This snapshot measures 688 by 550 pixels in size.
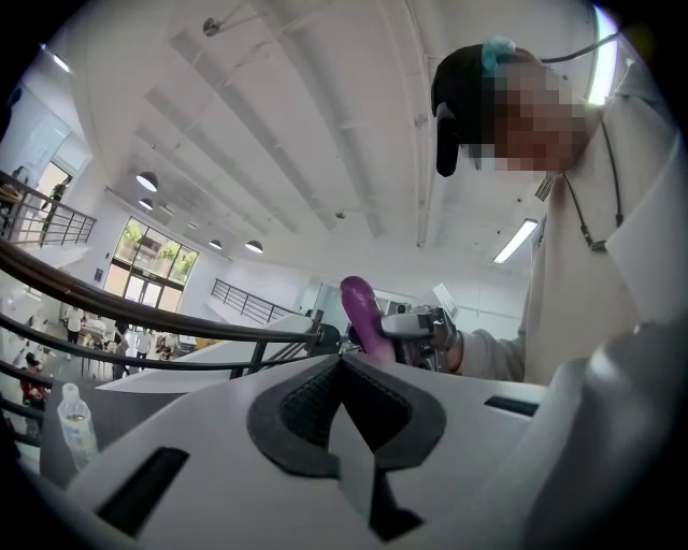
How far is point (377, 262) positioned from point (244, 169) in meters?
4.013

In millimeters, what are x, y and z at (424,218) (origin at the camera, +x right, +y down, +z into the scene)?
(1522, -1022, 2722)

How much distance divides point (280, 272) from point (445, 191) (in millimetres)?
4952

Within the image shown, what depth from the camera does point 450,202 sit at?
2.315 m

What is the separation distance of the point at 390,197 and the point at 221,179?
429.1 cm

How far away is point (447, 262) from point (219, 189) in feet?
21.325

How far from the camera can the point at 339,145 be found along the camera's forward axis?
2.026 metres

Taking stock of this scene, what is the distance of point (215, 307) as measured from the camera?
5.613 meters

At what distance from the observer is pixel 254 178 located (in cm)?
337.6

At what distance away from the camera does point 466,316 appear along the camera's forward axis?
114.24 inches

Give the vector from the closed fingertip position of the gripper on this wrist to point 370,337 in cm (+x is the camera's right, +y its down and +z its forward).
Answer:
(2.5, 2.1, 6.8)

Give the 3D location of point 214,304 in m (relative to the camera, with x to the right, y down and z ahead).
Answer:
(-5.286, 1.286, 5.680)

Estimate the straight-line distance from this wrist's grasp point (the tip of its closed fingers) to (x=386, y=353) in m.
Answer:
0.083

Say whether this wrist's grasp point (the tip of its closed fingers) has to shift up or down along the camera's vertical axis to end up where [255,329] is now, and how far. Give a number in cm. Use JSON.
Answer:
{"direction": "down", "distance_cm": 27.7}

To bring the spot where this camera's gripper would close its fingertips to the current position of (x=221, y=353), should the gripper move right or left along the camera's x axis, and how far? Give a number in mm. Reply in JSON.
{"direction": "left", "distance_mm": 1727}

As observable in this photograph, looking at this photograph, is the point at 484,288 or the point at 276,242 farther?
the point at 276,242

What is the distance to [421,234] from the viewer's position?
3.173 metres

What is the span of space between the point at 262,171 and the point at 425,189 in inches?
132.68

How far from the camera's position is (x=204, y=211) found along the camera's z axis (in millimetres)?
4764

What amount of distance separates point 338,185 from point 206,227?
219.71 inches

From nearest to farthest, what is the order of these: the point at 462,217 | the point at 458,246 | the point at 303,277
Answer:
the point at 462,217, the point at 458,246, the point at 303,277

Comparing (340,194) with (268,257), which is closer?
(340,194)

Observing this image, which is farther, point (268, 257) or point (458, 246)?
point (268, 257)

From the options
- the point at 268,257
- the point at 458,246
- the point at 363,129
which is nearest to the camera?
the point at 363,129

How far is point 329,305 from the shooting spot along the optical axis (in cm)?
574.9

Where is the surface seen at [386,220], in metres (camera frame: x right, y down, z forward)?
(1.036, -1.230, 3.577)

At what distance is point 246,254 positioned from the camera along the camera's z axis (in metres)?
6.183
